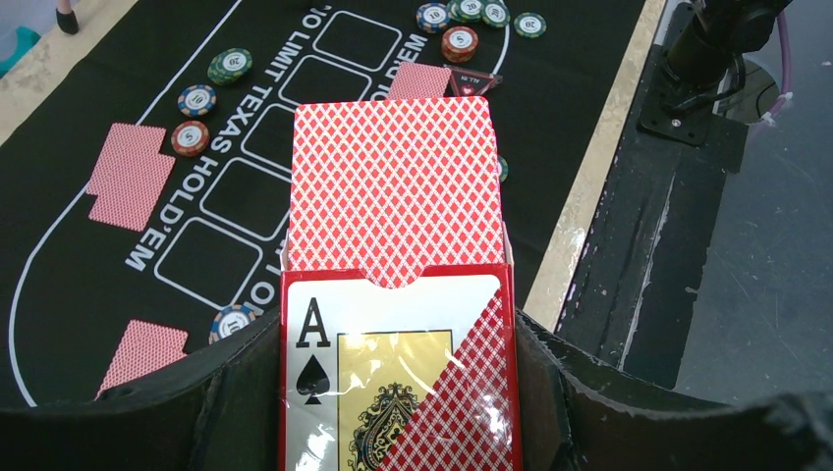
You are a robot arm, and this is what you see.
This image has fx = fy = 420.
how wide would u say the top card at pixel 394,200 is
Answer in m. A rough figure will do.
0.06 m

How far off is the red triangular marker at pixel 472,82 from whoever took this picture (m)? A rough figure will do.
0.48 m

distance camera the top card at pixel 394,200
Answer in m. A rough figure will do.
0.12 m

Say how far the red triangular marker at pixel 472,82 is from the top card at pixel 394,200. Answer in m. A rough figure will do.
0.40 m

